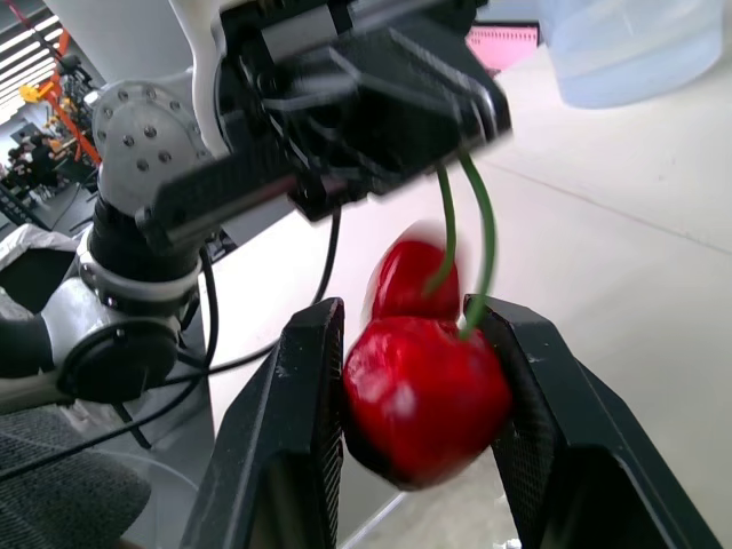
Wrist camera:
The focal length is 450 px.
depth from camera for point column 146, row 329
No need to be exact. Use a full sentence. Looking through the camera, point column 146, row 329 is about 252 millimetres away.
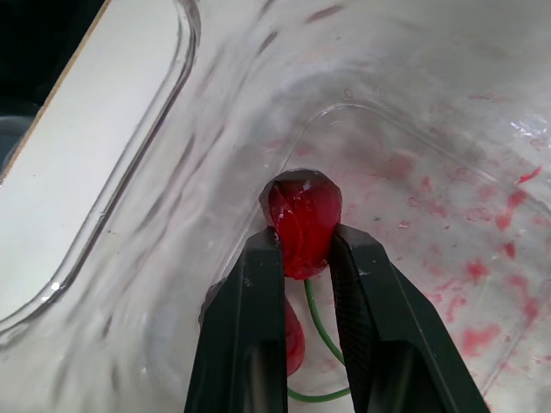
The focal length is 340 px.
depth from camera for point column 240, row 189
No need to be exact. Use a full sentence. Looking through the camera, point column 240, row 189 is about 106 millimetres away.
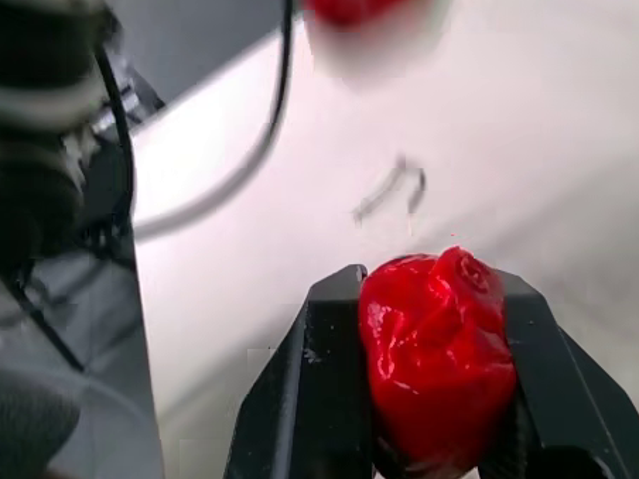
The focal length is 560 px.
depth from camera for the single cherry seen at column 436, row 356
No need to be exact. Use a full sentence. Looking through the camera, the single cherry seen at column 436, row 356 is about 62 millimetres away.
